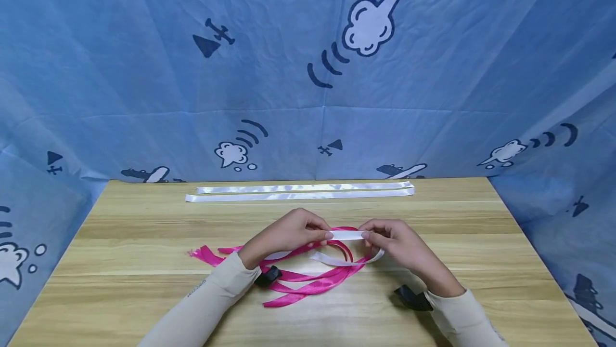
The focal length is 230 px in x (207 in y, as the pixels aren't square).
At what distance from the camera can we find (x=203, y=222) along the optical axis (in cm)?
53.1

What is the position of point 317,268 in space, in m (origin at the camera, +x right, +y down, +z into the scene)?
(0.038, 0.215, 0.469)

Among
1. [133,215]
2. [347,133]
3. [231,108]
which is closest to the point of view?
[231,108]

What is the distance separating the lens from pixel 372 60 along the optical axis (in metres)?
0.359

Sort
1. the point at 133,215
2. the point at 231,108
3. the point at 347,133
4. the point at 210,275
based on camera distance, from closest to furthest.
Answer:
the point at 210,275
the point at 231,108
the point at 347,133
the point at 133,215

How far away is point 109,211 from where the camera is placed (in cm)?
55.4

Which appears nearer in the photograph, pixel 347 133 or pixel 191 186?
pixel 347 133

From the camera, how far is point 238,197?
56.4 cm

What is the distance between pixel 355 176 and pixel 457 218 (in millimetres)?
255

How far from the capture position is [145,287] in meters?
0.448

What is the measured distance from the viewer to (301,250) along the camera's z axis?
490 millimetres

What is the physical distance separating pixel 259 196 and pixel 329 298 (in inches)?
11.17

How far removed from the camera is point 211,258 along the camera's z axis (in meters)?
0.478

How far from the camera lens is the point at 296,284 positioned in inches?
17.72

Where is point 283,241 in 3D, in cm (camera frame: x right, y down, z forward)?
(-2.4, 12.2, 36.8)

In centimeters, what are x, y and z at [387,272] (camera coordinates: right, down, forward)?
(17.7, 22.0, 46.0)

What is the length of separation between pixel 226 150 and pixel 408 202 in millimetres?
453

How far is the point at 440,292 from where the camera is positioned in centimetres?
33.7

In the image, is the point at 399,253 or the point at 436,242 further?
the point at 436,242

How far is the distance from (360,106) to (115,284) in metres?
0.607

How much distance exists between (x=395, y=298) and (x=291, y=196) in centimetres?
31.3

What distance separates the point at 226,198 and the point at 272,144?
18.9 cm

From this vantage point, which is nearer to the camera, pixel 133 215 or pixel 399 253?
pixel 399 253
